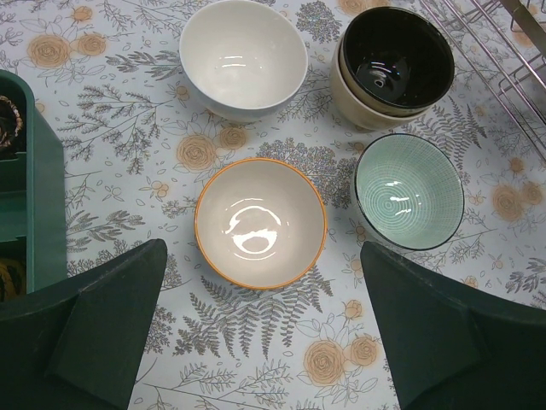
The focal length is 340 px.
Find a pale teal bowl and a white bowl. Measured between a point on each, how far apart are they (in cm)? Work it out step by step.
Pale teal bowl: pixel (406, 190), depth ≈ 35.4 cm
White bowl: pixel (260, 213), depth ≈ 33.4 cm
Offset across the image ≈ 15.6 cm
Depth offset = 35.4 - 33.4 = 2.0 cm
Total distance = √(offset across the image² + depth offset²) = √(15.6² + 2.0²) = 15.7 cm
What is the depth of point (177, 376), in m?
0.285
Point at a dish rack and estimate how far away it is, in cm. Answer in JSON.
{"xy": [507, 61], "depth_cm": 45.3}
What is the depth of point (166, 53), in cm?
35.9
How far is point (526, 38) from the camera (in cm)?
47.0
